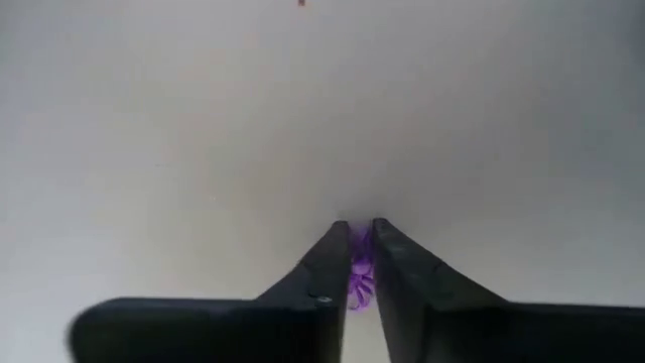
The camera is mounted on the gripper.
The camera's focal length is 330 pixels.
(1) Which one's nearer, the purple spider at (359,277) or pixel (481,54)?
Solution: pixel (481,54)
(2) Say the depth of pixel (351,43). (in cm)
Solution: about 8.9 cm
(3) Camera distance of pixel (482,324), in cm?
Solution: about 4.2 cm
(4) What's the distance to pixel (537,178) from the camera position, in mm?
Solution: about 97 mm
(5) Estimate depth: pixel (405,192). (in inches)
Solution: about 4.0 in
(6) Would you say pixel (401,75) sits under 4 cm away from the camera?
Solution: nope
